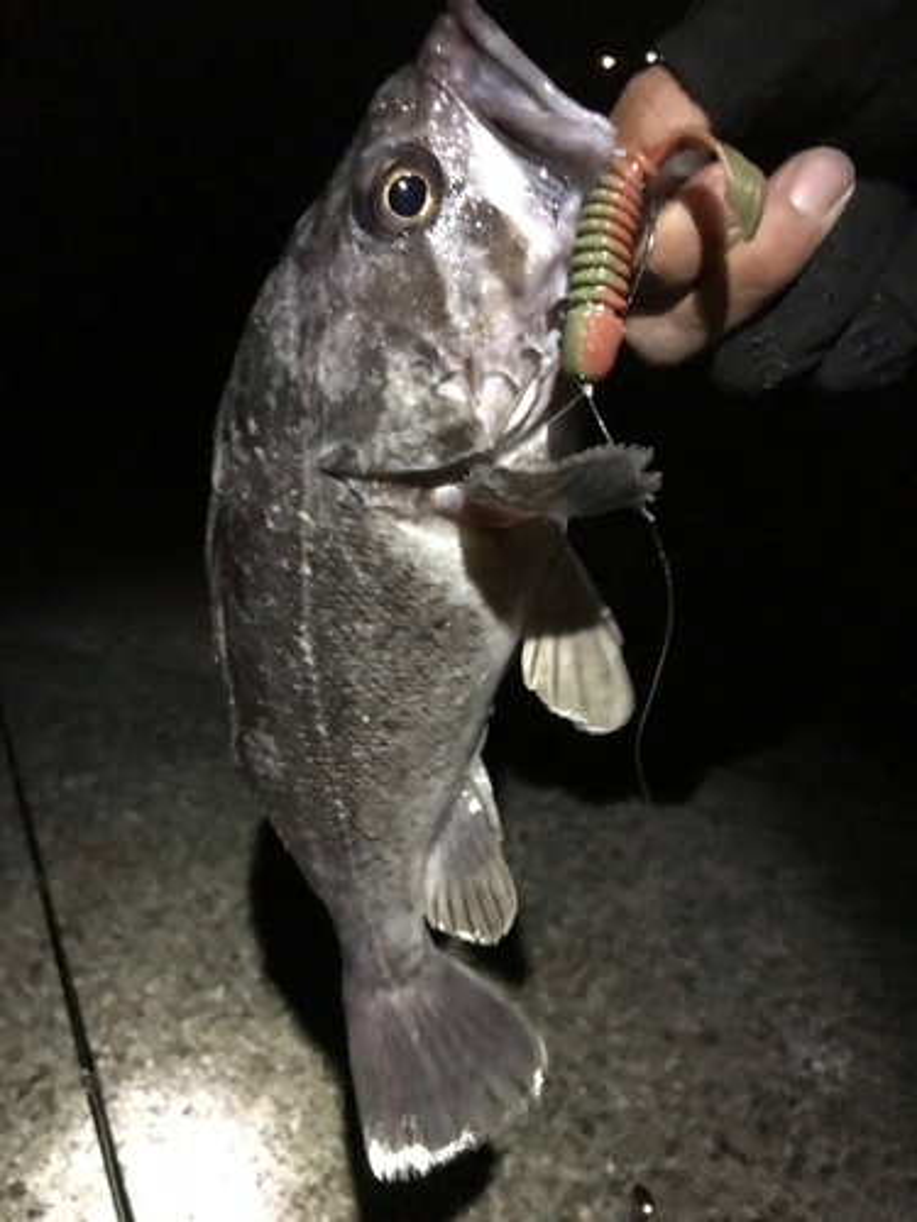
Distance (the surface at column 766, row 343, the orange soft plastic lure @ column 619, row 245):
12.0 centimetres.
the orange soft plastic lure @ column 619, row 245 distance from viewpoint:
40.2 centimetres.
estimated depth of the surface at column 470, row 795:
48.9 centimetres.
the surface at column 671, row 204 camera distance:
44.1 centimetres.
